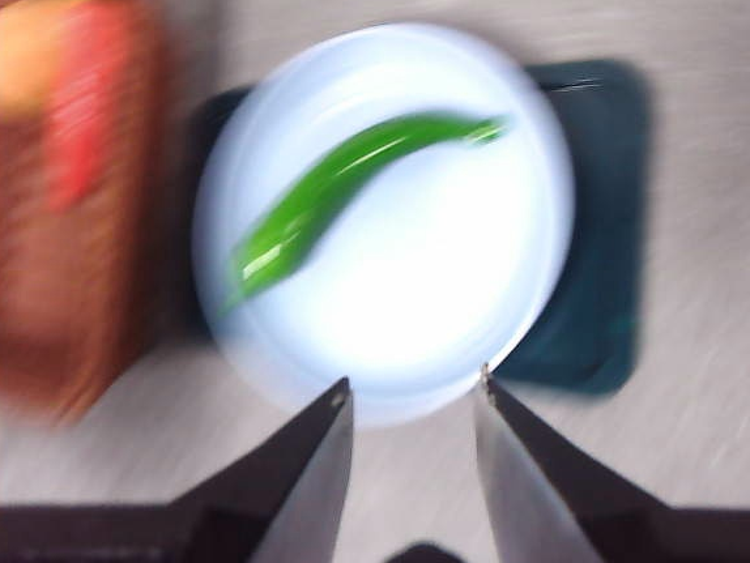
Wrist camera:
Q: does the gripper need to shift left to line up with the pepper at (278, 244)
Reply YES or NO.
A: YES
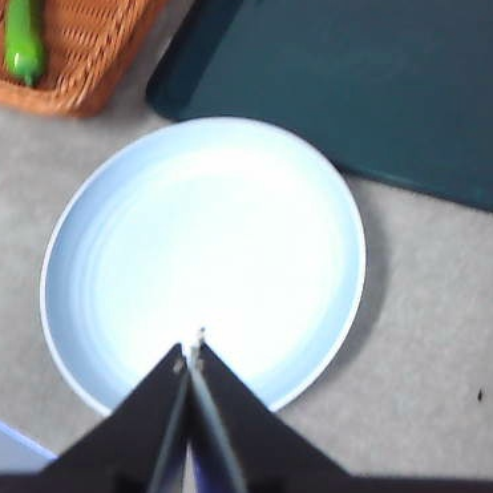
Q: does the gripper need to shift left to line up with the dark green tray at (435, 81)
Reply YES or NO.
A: NO
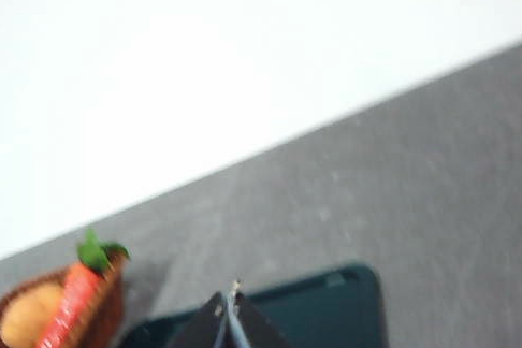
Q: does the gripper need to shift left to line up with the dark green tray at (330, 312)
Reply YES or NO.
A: NO
